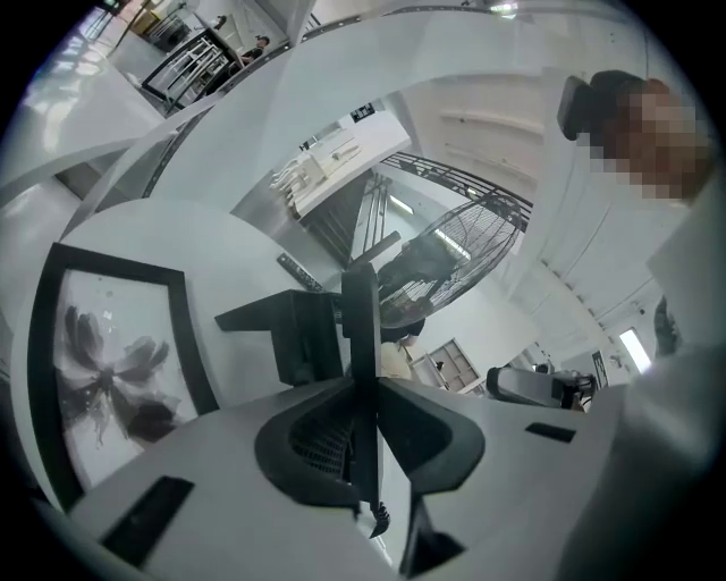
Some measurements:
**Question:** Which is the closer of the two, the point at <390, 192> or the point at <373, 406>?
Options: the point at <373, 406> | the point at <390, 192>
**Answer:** the point at <373, 406>

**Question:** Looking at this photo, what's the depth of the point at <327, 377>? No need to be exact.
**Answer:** 0.1 m

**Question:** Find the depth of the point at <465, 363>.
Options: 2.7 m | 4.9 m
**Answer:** 2.7 m

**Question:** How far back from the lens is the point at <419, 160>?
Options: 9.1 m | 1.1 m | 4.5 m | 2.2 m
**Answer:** 4.5 m

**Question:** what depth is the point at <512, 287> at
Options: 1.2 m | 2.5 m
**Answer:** 2.5 m

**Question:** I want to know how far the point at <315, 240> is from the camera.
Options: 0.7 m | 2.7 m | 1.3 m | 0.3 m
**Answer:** 2.7 m

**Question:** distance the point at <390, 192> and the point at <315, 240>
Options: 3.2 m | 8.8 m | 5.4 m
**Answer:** 3.2 m

